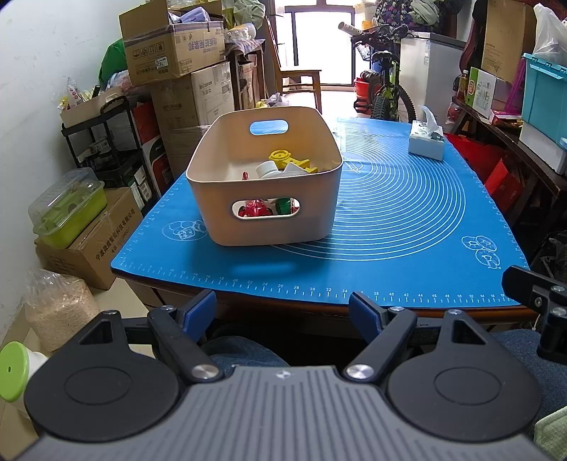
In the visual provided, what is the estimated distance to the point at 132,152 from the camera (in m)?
1.075

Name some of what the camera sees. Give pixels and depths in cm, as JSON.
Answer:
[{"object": "tissue box", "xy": [426, 141], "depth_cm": 53.6}, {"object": "beige bin", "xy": [264, 220], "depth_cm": 32.9}, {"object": "blue mat", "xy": [407, 227], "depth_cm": 38.3}]

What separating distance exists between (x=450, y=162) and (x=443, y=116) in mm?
1135

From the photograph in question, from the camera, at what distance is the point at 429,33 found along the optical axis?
3.419 ft

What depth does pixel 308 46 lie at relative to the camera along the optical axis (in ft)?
8.665

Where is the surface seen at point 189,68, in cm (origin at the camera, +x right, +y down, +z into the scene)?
(-39.1, -67.0, 89.2)

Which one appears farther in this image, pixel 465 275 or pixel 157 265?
pixel 157 265

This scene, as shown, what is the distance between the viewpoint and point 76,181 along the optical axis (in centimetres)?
75.7

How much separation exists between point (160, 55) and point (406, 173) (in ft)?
3.200

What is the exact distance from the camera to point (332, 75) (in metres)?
2.865

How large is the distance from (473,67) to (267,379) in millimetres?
1611

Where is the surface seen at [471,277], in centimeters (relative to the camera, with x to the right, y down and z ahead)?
(26.2, 6.4, 29.8)

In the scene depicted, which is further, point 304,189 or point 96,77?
point 96,77

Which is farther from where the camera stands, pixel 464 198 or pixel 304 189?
pixel 464 198

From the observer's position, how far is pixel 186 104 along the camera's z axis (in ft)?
3.305

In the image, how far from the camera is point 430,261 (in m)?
0.329

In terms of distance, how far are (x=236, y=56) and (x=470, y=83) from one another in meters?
1.240

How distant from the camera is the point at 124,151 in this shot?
1.094m
